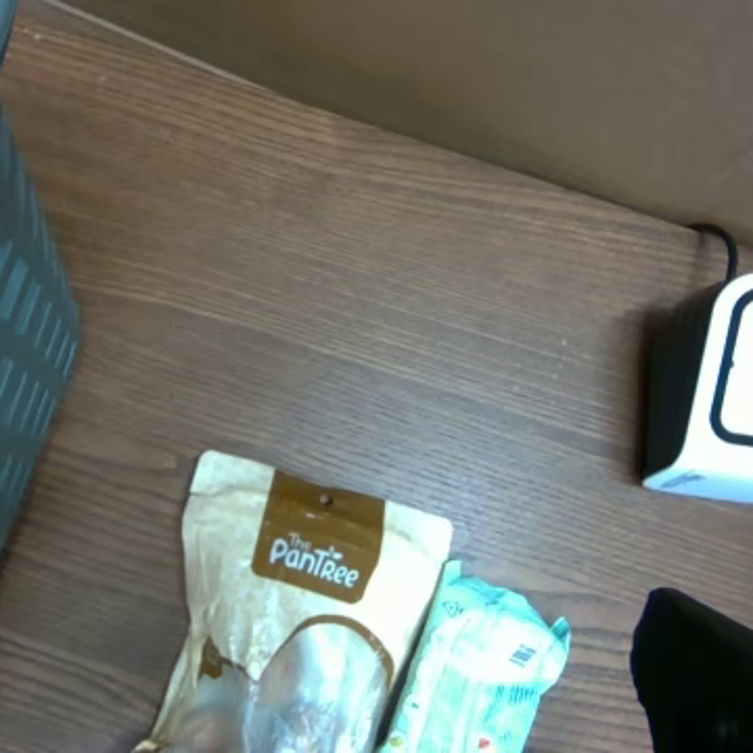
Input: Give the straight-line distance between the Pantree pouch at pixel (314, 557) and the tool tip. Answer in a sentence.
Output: The Pantree pouch at pixel (314, 557) lies roughly 28.0 centimeters from the fingertips.
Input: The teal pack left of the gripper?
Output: no
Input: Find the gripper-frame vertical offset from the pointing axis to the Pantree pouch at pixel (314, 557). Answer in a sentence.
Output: The up/down move of the end effector in its own frame that lines it up with the Pantree pouch at pixel (314, 557) is 17.7 centimeters down.
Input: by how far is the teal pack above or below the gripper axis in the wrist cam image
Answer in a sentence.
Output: In the gripper frame, the vertical correction needed to align with the teal pack is 22.9 centimeters down.
